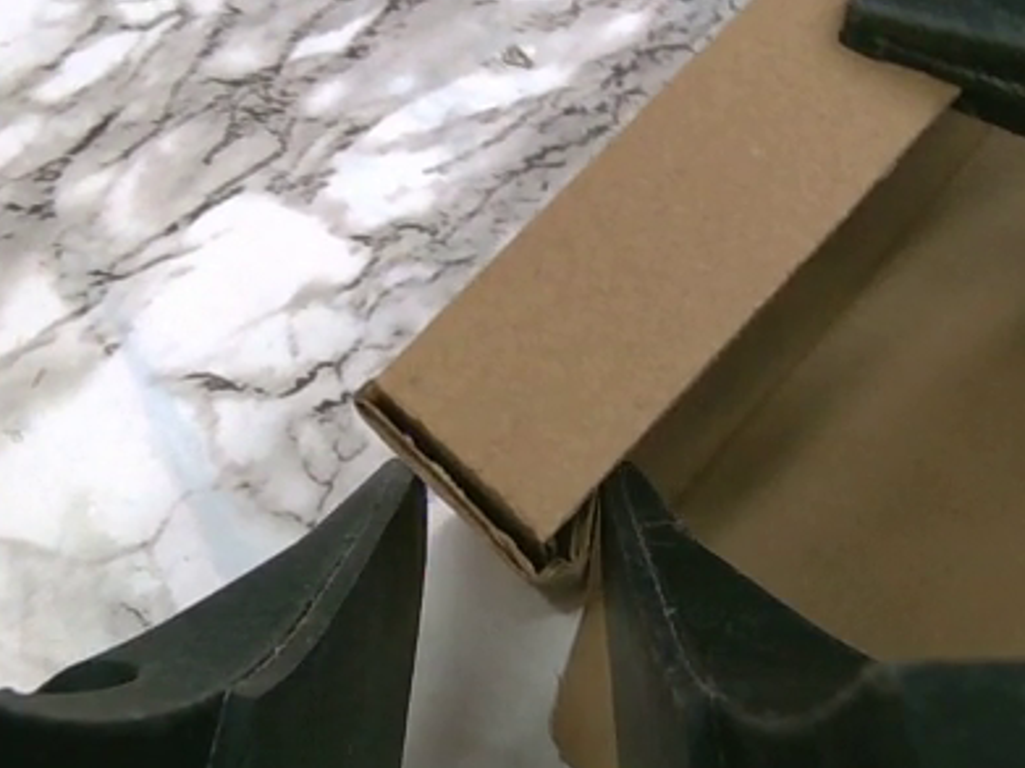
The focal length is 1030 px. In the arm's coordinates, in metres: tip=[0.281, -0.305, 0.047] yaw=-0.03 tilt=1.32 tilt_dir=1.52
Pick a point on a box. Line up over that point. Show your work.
Box: pixel (971, 397)
Where the gripper would land: (511, 487)
Error right in the picture ~ 0.084 m
Error up in the picture ~ 0.026 m
Picture right, in the arm's axes = (cos(yaw), sin(yaw)) = (cos(-0.03), sin(-0.03)) = (1.000, -0.030)
Picture up, in the arm's axes = (-sin(yaw), cos(yaw)) = (0.030, 1.000)
Move = error right * picture right + error up * picture up = 0.084 * (1.000, -0.030) + 0.026 * (0.030, 1.000) = (0.085, 0.023) m
Target = tip + move = (0.281, -0.305) + (0.085, 0.023) = (0.366, -0.282) m
Length of the move = sqrt(0.085**2 + 0.023**2) = 0.088 m
Lined up already (within 0.02 m)? 0.088 >= 0.02, so no
